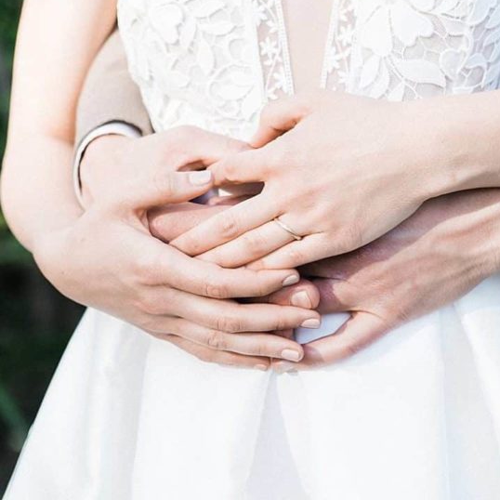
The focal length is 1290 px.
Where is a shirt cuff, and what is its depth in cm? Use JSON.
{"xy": [89, 139], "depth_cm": 86.8}
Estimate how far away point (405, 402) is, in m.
0.765
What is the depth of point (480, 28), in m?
0.779
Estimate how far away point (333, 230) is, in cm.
73.4
